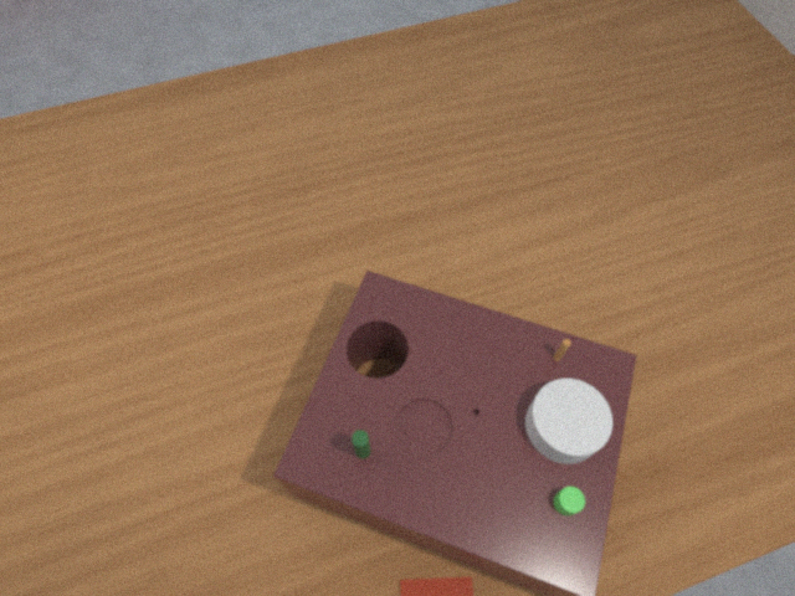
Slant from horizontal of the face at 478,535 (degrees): 0
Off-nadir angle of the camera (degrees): 29
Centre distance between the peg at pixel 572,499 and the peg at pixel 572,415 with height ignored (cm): 5
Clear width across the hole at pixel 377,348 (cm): 5
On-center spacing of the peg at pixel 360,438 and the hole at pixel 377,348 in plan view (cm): 8
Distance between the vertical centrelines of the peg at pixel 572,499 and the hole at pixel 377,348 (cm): 17
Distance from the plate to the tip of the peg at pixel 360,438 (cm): 4
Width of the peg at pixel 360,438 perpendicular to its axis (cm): 1
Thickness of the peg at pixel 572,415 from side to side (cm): 5
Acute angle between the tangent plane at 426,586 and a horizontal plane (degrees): 0
